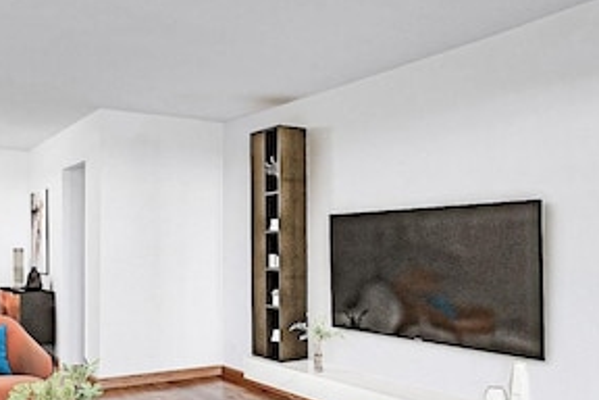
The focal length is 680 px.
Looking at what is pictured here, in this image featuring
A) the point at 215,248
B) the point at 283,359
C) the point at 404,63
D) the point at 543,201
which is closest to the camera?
the point at 543,201

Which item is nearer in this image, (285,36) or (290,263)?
(285,36)

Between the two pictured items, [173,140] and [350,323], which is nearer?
[350,323]

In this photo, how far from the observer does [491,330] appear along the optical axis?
407 centimetres

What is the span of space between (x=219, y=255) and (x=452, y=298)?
3.12 meters

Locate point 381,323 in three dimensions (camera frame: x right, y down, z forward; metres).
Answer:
(0.59, 0.90, 4.95)

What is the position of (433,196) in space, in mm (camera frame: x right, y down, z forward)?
(890, -14, 4606)

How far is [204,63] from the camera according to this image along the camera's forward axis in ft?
15.7

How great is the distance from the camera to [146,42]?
14.1ft

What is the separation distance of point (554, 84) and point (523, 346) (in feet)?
4.83

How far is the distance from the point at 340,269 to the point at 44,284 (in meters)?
4.22

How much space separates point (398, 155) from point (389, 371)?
1.55 m

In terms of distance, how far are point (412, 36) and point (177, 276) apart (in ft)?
11.4

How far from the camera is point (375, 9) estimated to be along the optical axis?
375 centimetres

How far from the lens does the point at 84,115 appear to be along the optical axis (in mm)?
6575

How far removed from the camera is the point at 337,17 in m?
3.87

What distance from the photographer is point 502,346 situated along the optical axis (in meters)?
4.01

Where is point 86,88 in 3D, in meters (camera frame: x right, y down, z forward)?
(-1.71, -0.88, 5.46)

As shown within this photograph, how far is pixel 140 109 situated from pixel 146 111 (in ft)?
0.39

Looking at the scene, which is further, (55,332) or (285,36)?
(55,332)

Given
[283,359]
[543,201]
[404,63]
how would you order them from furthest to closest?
[283,359] > [404,63] > [543,201]

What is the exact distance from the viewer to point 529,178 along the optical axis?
13.1 ft

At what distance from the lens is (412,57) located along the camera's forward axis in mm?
4695
